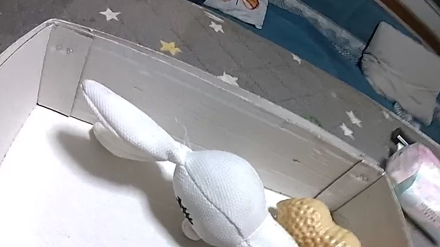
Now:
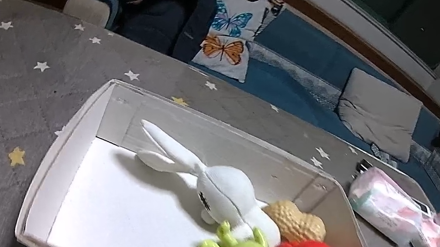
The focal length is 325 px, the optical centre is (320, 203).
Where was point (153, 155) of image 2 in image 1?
[110, 133]
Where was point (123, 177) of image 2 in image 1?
[65, 168]
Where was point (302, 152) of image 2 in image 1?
[329, 117]
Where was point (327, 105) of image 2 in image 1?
[349, 58]
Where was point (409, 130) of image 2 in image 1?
[434, 92]
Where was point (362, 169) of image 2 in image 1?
[400, 142]
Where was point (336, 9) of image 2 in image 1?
out of view
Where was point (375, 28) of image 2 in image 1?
out of view
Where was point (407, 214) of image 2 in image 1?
out of view
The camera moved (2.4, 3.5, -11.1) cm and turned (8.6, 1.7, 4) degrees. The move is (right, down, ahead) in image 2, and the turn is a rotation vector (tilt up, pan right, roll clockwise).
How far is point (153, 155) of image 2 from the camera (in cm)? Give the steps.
In image 1: (110, 133)
Lens distortion: too large to triangulate
Depth by eye: about 27.9 cm
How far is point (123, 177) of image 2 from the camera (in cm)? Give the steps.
In image 1: (65, 168)
Lens distortion: too large to triangulate
Depth by eye: about 25.9 cm
